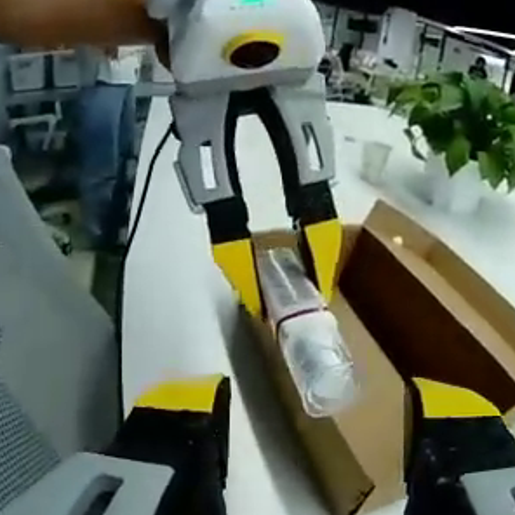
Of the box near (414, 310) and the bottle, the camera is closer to the bottle.
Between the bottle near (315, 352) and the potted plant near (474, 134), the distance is 622 millimetres.
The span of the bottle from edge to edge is 27 millimetres.
